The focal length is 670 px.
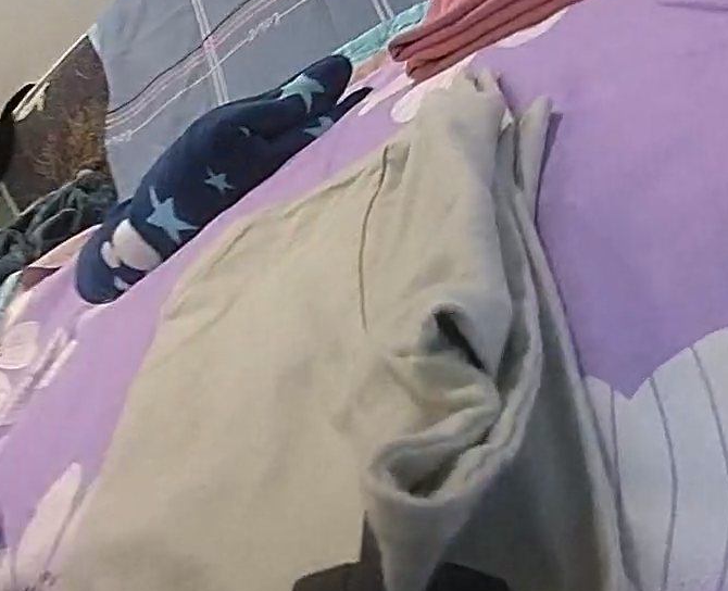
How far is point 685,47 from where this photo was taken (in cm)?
21.5

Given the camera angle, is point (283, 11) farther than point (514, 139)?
Yes

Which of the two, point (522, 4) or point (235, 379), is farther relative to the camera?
point (522, 4)

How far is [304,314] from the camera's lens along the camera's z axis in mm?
261

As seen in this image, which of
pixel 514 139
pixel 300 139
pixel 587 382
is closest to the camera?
pixel 587 382

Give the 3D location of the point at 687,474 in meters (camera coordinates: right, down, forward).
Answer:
(0.063, 0.034, 0.116)

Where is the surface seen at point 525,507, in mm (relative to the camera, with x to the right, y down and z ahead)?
(33, 43, 127)

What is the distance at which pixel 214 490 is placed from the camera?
21.2cm

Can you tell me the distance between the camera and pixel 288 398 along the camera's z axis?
22.6 centimetres

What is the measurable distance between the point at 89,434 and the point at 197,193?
0.797 feet

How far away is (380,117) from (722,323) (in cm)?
29.7

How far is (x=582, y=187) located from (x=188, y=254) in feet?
1.21

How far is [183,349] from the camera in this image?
1.038 feet

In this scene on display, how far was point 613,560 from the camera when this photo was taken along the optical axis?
0.356 ft

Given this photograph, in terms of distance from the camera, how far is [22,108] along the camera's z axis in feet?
4.57

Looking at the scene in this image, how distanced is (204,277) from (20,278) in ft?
2.47

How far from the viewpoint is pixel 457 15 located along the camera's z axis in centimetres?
38.2

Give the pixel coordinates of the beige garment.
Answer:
(448, 419)
